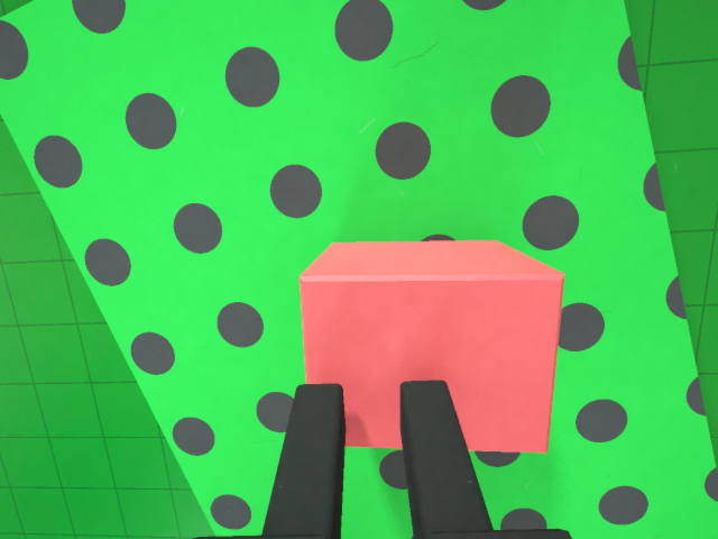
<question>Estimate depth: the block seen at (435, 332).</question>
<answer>It's 4.1 in away.</answer>
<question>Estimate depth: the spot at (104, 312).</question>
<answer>It's 7.3 in away.</answer>
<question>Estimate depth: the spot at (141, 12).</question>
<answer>It's 6.1 in away.</answer>
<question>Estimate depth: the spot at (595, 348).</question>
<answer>It's 6.7 in away.</answer>
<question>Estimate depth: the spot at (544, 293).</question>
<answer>It's 3.9 in away.</answer>
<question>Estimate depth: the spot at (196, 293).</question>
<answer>It's 7.1 in away.</answer>
